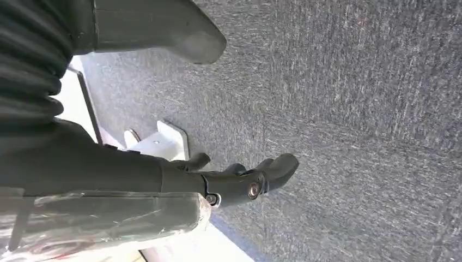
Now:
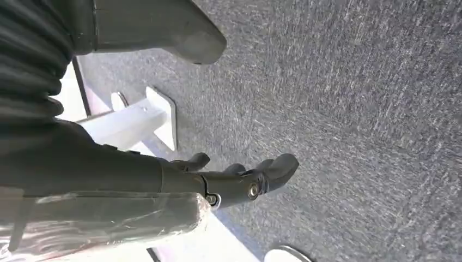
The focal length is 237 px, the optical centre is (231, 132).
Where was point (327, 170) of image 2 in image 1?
[350, 182]
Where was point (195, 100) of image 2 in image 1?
[206, 128]
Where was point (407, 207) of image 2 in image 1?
[448, 213]
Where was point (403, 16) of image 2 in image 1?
[404, 15]
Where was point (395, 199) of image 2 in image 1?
[432, 206]
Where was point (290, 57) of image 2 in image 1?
[294, 72]
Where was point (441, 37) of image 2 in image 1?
[448, 29]
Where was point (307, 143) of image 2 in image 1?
[324, 156]
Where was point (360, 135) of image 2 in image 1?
[380, 140]
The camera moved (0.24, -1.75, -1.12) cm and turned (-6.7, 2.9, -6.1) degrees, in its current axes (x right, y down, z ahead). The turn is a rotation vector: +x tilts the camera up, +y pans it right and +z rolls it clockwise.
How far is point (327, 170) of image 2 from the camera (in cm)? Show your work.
Match in image 1: (350, 182)
Lens distortion: small
Corrected for the turn = (350, 182) rotated by (6.7, -2.9, 6.1) degrees = (329, 164)
Disparity in y = 164 - 170 = -6 px, too small to triangulate
Depth by eye ≈ 66.2 cm
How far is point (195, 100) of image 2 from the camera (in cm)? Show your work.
Match in image 1: (206, 128)
Lens distortion: small
Corrected for the turn = (206, 128) rotated by (6.7, -2.9, 6.1) degrees = (196, 97)
Disparity in y = 97 - 100 = -3 px, too small to triangulate
Depth by eye ≈ 106.1 cm
